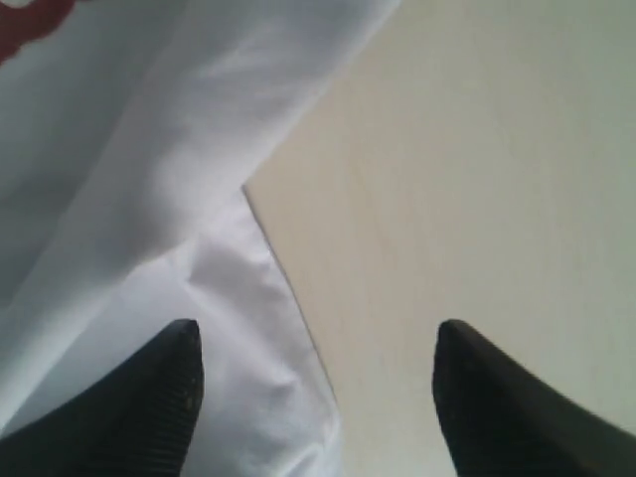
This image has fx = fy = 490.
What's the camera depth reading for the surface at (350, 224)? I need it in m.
It's 0.195 metres away.
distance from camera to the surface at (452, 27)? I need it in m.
Looks like 0.190 metres.
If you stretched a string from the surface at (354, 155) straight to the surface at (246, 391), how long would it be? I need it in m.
Straight line: 0.104 metres.
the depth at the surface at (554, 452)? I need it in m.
It's about 0.067 metres away.
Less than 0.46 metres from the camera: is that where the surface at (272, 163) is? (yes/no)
Yes.
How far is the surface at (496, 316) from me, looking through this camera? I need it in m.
About 0.199 metres.
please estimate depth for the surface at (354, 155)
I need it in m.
I'd say 0.193 metres.
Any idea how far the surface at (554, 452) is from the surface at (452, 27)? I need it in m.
Close to 0.164 metres.
